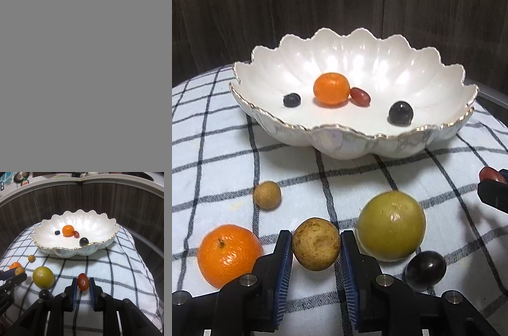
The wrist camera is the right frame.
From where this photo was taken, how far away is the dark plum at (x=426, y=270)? roughly 126 mm
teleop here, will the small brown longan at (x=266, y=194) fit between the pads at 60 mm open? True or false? true
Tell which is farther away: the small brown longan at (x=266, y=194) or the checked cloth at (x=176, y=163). the checked cloth
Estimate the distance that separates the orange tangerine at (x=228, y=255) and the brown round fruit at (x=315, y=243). roughly 59 mm
